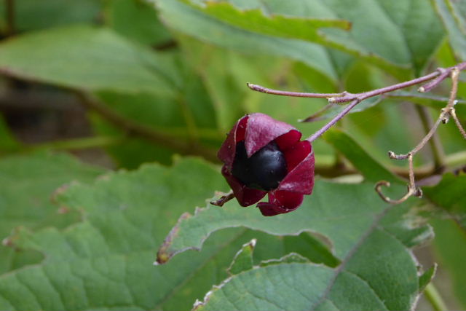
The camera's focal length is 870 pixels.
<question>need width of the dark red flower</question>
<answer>1.3 centimeters</answer>
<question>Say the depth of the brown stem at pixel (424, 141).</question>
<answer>10.9 centimeters</answer>
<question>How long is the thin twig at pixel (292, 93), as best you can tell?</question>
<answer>1.2 centimeters</answer>
